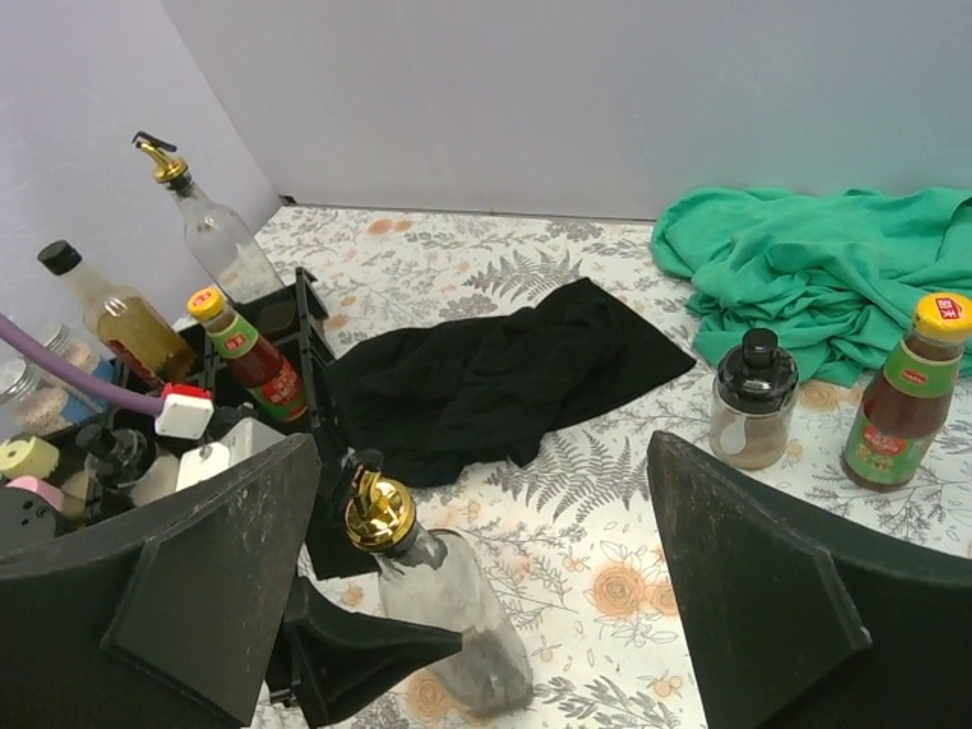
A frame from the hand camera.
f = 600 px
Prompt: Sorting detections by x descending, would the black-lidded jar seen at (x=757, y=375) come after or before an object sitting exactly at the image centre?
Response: before

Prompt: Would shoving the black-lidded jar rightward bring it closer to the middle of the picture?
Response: no

